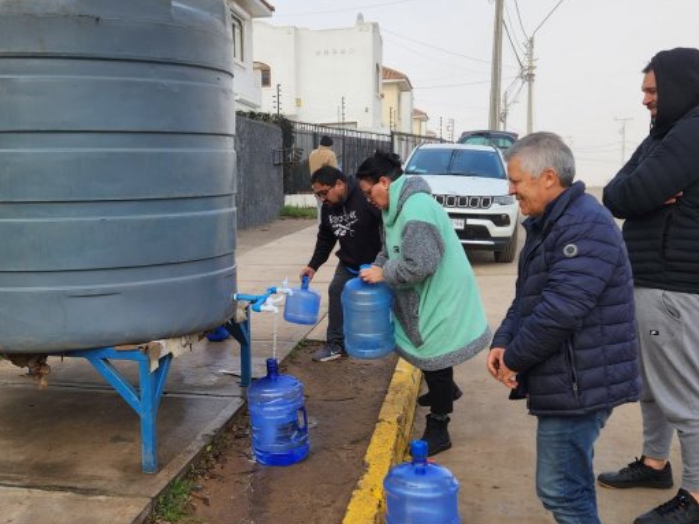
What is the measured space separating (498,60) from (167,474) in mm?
24597

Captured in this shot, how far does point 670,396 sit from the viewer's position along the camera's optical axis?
353cm

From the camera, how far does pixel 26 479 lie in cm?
357

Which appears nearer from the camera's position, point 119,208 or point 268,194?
point 119,208

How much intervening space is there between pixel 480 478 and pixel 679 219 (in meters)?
1.58

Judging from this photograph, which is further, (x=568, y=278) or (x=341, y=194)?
(x=341, y=194)

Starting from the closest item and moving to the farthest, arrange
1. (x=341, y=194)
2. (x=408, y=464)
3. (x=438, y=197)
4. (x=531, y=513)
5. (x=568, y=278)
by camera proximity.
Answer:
(x=568, y=278), (x=408, y=464), (x=531, y=513), (x=341, y=194), (x=438, y=197)

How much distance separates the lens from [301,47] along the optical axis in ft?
143

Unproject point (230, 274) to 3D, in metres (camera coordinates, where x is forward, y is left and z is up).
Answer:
(4.14, 0.61, -0.06)

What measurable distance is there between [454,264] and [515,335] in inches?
48.0

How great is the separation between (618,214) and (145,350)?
2.12 metres

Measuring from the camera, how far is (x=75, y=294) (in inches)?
135

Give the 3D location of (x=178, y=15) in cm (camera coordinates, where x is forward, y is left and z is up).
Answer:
(361, 77, 111)

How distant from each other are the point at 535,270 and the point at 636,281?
3.22 feet

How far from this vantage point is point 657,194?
3422 mm

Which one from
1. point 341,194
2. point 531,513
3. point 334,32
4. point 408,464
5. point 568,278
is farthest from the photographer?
point 334,32

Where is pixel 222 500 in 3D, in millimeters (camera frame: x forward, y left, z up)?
(3662, 581, -1089)

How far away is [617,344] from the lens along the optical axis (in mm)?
2722

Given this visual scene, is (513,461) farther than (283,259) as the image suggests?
No

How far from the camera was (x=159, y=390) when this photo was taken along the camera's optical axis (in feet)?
12.2

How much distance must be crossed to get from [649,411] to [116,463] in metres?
2.50

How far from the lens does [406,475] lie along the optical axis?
9.98 ft

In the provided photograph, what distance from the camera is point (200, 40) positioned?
373cm
